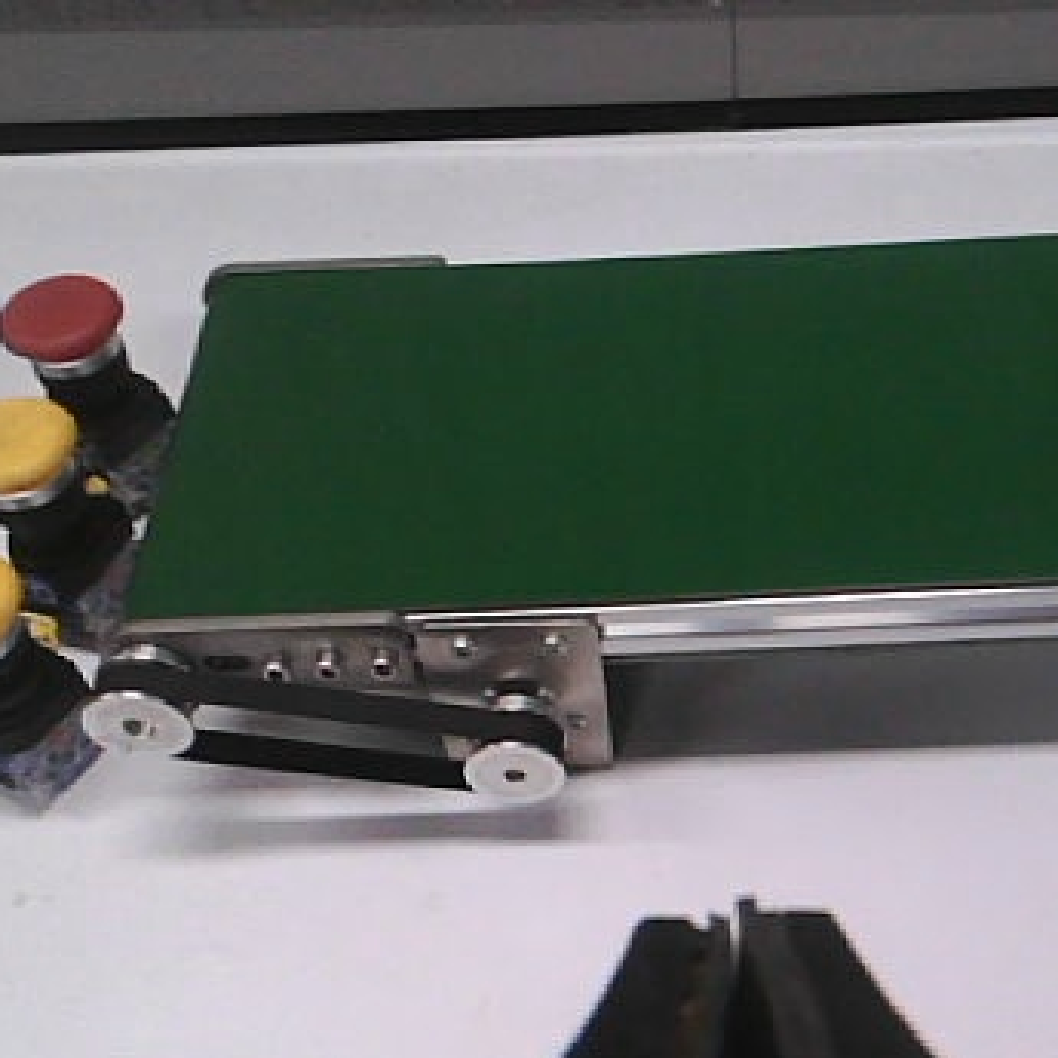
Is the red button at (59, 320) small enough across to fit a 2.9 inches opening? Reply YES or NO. YES
